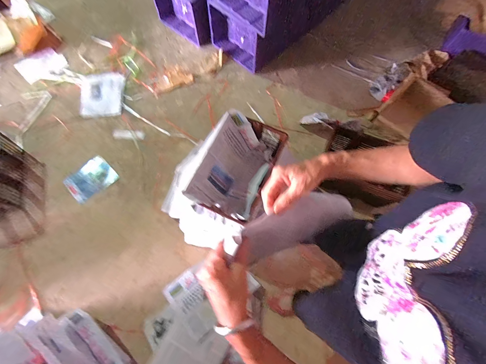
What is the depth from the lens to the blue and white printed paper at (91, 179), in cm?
137.6
